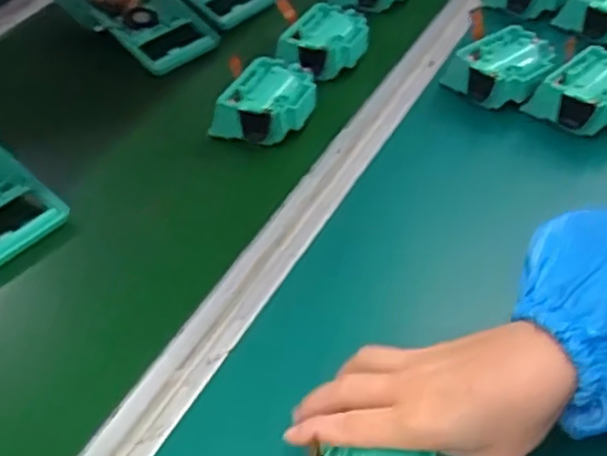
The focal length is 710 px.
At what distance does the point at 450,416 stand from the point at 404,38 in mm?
521

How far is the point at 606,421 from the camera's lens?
0.32m

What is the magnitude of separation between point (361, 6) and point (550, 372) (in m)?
0.52

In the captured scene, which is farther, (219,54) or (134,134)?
(219,54)

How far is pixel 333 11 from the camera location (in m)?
0.68

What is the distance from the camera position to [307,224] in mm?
533

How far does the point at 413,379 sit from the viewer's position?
1.124 ft

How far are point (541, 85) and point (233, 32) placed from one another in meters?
0.34

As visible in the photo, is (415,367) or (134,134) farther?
(134,134)

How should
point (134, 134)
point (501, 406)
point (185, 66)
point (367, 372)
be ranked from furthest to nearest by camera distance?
point (185, 66) > point (134, 134) > point (367, 372) > point (501, 406)

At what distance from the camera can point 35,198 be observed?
0.58 metres

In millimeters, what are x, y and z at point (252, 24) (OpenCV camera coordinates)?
(-53, -214, 764)

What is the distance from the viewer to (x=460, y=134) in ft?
1.96

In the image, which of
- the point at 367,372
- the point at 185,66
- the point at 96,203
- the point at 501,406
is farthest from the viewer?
the point at 185,66

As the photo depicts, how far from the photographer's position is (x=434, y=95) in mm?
625

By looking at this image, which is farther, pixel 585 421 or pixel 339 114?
pixel 339 114

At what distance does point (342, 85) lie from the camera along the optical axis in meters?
0.68

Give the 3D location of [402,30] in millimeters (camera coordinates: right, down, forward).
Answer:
(106, -209, 757)

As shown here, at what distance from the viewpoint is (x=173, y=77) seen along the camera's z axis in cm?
71.2

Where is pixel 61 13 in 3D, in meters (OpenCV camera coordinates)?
(-0.253, -0.226, 0.783)

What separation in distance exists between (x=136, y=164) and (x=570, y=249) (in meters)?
0.39

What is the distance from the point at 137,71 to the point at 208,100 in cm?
8.8

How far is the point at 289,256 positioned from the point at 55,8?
45.2 cm
